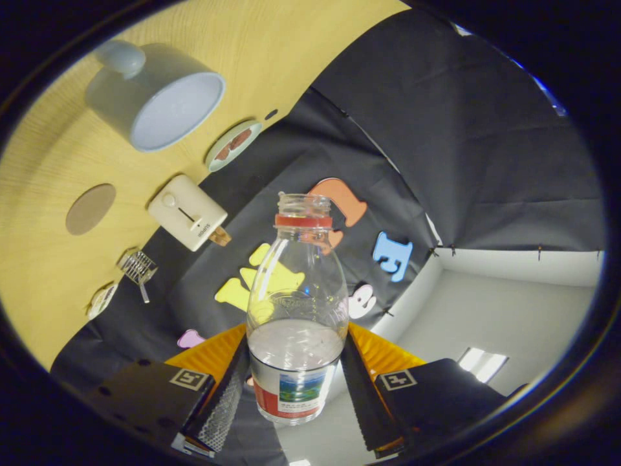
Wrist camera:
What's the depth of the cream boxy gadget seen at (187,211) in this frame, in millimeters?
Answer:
Roughly 383 millimeters.
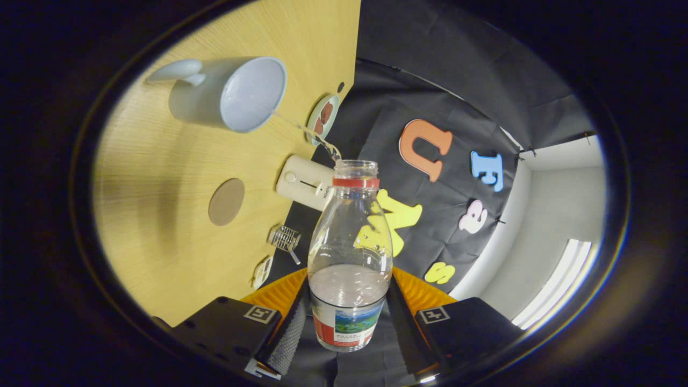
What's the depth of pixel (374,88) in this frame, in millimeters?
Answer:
Roughly 755 millimeters.
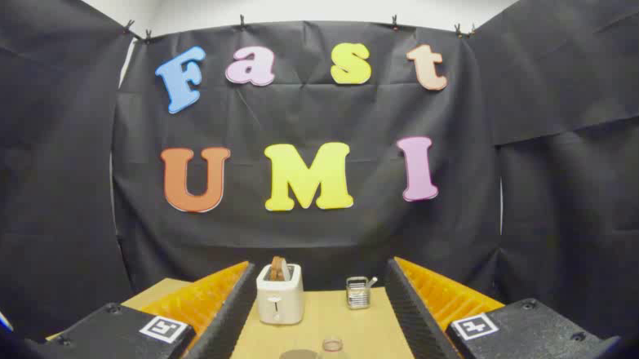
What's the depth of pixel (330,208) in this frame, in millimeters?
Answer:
Roughly 1053 millimeters.
